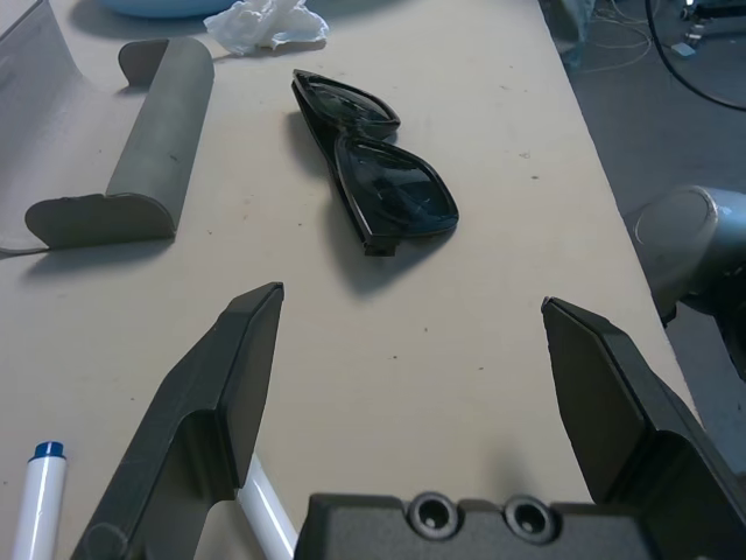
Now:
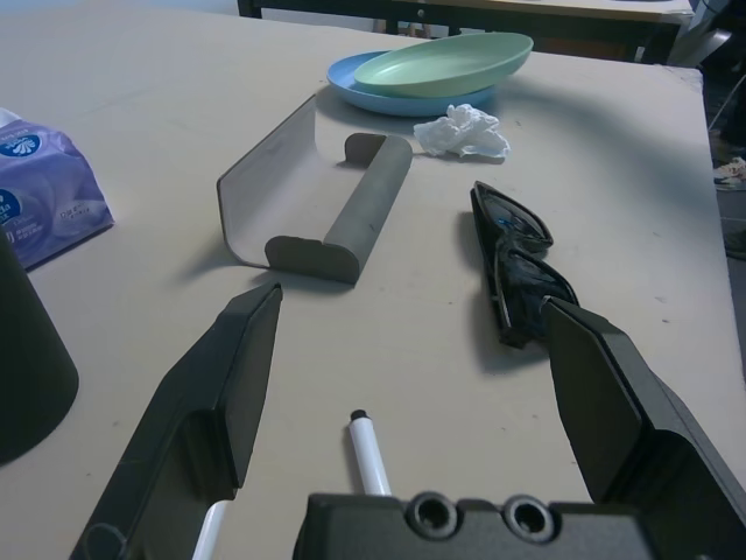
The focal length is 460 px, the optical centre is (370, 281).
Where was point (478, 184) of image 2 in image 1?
[297, 74]
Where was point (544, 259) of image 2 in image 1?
[395, 143]
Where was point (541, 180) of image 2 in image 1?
[371, 56]
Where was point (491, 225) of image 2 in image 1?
[325, 120]
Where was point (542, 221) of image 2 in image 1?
[382, 100]
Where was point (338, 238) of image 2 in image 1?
[128, 184]
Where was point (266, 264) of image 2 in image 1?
[42, 246]
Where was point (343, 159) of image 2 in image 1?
[125, 84]
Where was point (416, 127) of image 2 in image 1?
[207, 22]
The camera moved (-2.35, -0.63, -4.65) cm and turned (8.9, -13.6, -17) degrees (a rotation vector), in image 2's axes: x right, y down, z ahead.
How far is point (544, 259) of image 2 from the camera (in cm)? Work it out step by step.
Match in image 1: (395, 143)
Lens distortion: small
Without the rotation = (395, 143) rotated by (-8.9, 13.6, 17) degrees = (534, 242)
Parallax in y = 242 - 259 = -17 px
Pixels from centre = 242 - 281 = -39 px
Depth = (focal length × move down - pixels from centre × move ahead) / parallax = (460 × (-0.63) - (-39) × (-4.65)) / (-17) = (-289.8 - 181.35) / (-17) = -471.15 / (-17) = 27.7 cm
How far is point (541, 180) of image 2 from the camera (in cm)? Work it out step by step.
Match in image 1: (371, 56)
Lens distortion: small
Without the rotation = (371, 56) rotated by (-8.9, 13.6, 17) degrees = (533, 156)
Parallax in y = 156 - 180 = -24 px
Pixels from centre = 156 - 281 = -125 px
Depth = (focal length × move down - pixels from centre × move ahead) / parallax = (460 × (-0.63) - (-125) × (-4.65)) / (-24) = (-289.8 - 581.25) / (-24) = -871.05 / (-24) = 36.3 cm
